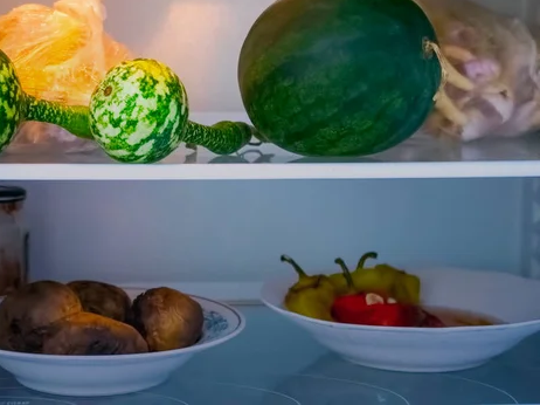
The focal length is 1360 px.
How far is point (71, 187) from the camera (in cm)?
130.2
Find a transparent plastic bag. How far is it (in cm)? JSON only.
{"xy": [54, 46], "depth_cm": 111.8}
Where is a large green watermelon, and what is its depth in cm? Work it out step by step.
Position in the image: (339, 70)
Endpoints: (239, 82), (435, 56)
Apparent span = sqrt((435 - 239)^2 + (82 - 56)^2) = 198 px
Real span ≈ 14.8 cm
Distance from the camera = focal length * real span / apparent span = 1360 * 14.8 / 198 = 101.7 cm
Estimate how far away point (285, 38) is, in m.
1.03
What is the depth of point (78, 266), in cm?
130.4
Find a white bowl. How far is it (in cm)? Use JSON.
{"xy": [85, 366], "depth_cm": 102.2}
